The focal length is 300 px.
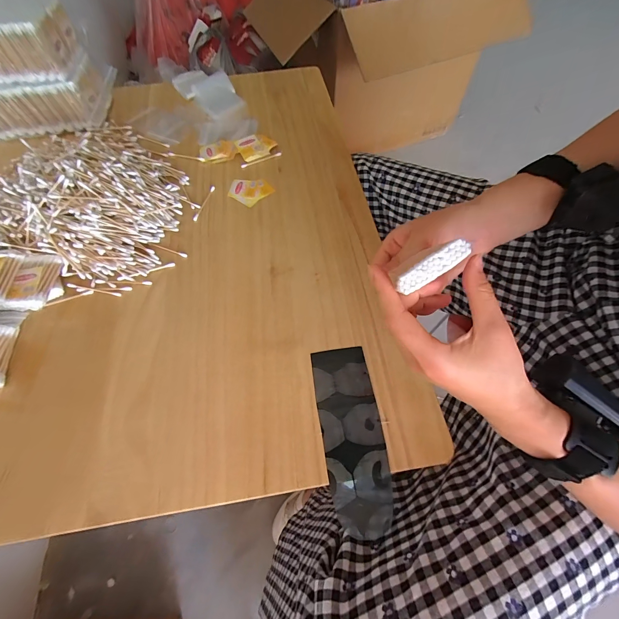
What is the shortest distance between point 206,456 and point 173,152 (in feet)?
1.63

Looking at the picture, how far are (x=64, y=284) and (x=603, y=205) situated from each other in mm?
568

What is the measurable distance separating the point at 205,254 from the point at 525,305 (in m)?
0.41

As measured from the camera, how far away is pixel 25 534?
0.26 m

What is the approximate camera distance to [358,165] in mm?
502

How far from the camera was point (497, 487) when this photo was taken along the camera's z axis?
0.26m

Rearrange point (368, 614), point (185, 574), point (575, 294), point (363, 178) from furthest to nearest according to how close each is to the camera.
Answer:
point (185, 574) → point (363, 178) → point (575, 294) → point (368, 614)

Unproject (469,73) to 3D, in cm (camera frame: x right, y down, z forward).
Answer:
(57.7, -85.4, 107.4)

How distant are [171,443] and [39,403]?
0.16 meters

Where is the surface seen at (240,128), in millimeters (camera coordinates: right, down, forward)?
(-128, -338, 556)

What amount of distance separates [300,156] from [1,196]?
0.42 m

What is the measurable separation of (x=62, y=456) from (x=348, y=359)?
1.009 ft

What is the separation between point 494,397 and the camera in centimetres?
21.9

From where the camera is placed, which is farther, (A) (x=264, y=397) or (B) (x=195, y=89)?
(B) (x=195, y=89)

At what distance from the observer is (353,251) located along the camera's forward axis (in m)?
0.41

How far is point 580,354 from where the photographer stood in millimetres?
311

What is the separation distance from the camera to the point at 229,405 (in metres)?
0.31

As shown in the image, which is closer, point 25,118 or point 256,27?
point 25,118

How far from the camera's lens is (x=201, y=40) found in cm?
133.9

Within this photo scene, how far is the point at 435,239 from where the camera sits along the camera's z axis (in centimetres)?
27.0

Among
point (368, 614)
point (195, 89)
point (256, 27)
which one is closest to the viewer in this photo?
point (368, 614)

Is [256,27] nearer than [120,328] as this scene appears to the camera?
No

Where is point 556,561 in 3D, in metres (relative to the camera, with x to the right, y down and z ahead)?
(0.186, 0.190, 0.224)
